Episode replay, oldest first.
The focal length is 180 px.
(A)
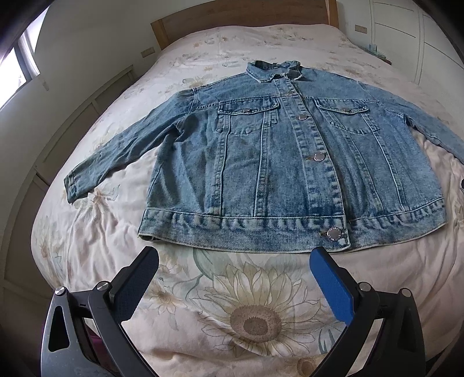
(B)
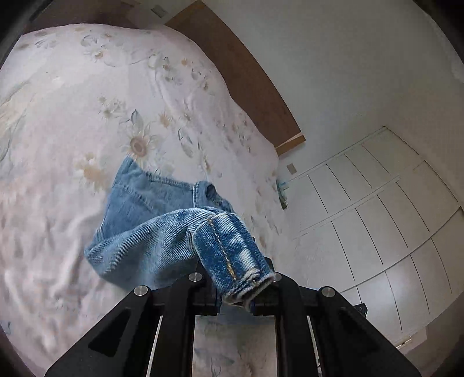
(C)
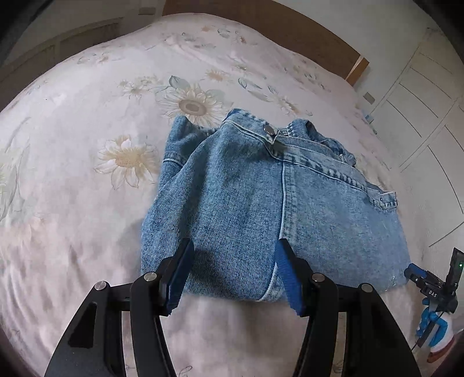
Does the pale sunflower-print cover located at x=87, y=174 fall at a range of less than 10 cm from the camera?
no
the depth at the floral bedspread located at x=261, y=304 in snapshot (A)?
approx. 14.5 cm
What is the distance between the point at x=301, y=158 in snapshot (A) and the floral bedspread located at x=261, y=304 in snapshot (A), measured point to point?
approx. 18.7 cm
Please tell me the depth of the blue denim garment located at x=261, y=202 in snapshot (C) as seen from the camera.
approx. 17.1 cm
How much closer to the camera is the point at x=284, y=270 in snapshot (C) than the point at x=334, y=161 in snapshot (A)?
11.6 cm
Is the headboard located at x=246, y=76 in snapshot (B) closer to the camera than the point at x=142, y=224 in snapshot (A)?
no
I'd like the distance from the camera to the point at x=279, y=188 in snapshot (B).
approx. 225.5 cm
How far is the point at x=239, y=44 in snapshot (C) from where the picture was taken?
approx. 68.9 cm
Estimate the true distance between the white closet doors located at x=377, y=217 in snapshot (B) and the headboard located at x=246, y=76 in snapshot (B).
approx. 189.8 cm
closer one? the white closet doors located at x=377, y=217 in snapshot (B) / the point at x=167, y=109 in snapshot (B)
the point at x=167, y=109 in snapshot (B)
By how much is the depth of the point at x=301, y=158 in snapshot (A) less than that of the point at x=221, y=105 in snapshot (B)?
87.8 cm
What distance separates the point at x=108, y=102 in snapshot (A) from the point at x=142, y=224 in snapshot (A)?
approx. 171.0 cm
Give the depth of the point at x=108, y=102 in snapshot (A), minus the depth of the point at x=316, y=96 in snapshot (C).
50.5 cm
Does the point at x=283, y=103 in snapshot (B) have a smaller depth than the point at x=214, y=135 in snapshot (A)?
no
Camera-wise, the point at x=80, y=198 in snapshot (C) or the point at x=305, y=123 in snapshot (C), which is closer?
the point at x=80, y=198 in snapshot (C)
